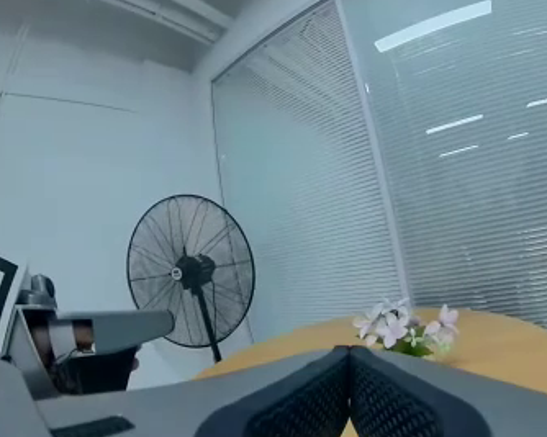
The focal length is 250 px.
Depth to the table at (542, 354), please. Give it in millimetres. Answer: 269 mm.
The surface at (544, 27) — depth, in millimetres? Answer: 427 mm.
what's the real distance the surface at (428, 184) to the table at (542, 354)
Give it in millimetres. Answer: 697 mm.
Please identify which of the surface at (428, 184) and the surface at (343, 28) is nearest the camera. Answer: The surface at (428, 184).
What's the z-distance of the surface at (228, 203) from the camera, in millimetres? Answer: 1653 mm.
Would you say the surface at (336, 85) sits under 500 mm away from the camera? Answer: No.
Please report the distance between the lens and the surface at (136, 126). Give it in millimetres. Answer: 1595 mm.
